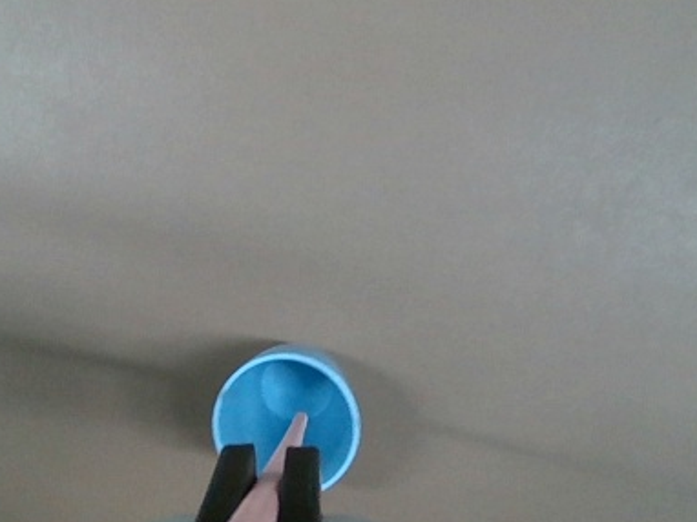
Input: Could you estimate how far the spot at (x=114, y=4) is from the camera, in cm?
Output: I'd say 47.2 cm.
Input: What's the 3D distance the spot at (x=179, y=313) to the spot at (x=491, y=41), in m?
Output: 0.282 m or so.
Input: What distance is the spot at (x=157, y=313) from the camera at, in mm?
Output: 484 mm from the camera.
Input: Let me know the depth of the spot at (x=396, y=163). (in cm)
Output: Estimated at 47.9 cm.
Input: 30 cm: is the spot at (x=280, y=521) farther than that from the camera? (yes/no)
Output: no
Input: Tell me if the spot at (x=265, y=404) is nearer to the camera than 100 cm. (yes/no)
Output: yes
